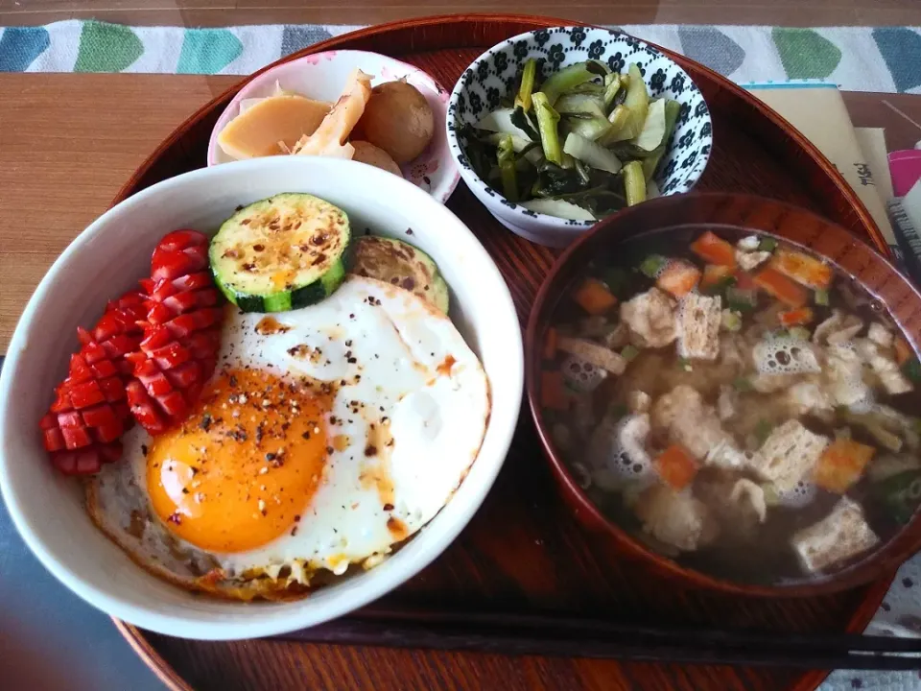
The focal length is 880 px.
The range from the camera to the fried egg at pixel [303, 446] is 26.1 centimetres.
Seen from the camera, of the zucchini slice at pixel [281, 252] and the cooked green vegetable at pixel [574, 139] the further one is the cooked green vegetable.
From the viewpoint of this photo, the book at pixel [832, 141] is 37.4 centimetres away.
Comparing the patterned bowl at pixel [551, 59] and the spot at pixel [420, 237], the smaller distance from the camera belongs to the spot at pixel [420, 237].
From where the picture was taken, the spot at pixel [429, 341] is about 27.0 centimetres away.
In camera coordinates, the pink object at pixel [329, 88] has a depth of 35.7 centimetres.
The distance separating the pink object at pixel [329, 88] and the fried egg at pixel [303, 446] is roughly 16.5 centimetres.
